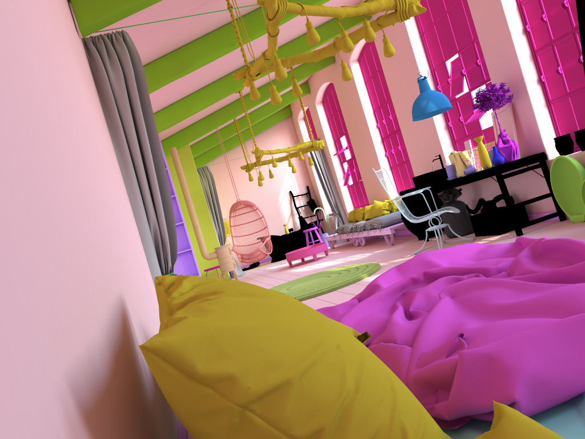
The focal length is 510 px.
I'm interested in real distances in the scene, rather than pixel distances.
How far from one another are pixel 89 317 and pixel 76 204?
1.34 feet

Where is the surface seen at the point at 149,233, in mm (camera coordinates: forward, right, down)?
(3925, -1104, 63)

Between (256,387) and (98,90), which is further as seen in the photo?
(98,90)

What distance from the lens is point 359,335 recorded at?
1.87 meters

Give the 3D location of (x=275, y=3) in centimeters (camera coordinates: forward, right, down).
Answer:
(368, -13, -161)

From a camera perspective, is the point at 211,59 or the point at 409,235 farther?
the point at 409,235

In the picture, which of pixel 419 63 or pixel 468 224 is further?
pixel 419 63

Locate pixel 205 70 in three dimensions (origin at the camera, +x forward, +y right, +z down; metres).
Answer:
(7.22, -1.23, -2.20)

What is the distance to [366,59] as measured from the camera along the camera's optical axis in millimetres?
9765

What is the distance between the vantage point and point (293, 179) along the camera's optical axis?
48.0 feet

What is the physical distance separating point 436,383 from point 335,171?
11331 mm

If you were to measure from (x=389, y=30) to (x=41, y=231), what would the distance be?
27.0ft

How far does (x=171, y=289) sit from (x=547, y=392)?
1.04m

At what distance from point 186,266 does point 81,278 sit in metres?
7.71

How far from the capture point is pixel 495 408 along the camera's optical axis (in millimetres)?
1104

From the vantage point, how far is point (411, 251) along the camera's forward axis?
7.03m

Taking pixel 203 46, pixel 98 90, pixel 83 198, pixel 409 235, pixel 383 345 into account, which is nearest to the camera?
pixel 83 198

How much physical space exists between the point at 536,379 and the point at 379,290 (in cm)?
132

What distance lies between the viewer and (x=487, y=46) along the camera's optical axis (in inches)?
244

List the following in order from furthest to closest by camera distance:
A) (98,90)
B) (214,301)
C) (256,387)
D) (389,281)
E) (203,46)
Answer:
(203,46) → (98,90) → (389,281) → (214,301) → (256,387)

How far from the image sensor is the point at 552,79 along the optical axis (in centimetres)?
568

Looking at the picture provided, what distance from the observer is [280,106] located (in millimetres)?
12388

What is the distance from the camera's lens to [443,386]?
139cm
